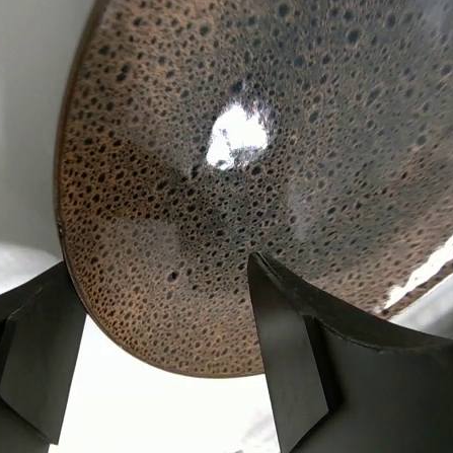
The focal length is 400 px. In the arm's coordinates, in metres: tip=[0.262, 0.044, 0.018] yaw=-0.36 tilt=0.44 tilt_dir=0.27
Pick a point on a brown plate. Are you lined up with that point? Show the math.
Brown plate: at (303, 116)
Going straight down, the gripper lands at: (167, 258)
Gap right in the picture ≈ 0.051 m
Gap up in the picture ≈ 0.049 m
Picture right, in the arm's axes = (cos(yaw), sin(yaw)) = (cos(-0.36), sin(-0.36)) = (0.936, -0.352)
Picture up, in the arm's axes = (-sin(yaw), cos(yaw)) = (0.352, 0.936)
Move = gap right × picture right + gap up × picture up = 0.051 × (0.936, -0.352) + 0.049 × (0.352, 0.936) = (0.065, 0.028) m
Target = tip + move = (0.262, 0.044) + (0.065, 0.028) = (0.327, 0.072) m
Distance to move = √(0.065² + 0.028²) = 0.071 m
Lined up (within 0.02 m)? 0.071 ≥ 0.02, so no
